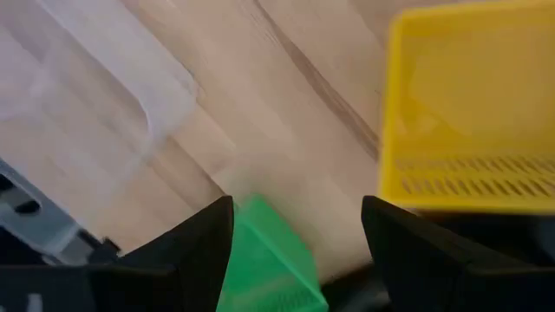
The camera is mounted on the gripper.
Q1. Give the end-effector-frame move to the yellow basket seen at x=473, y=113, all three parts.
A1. Right by 12.8 centimetres, up by 1.7 centimetres and forward by 9.8 centimetres

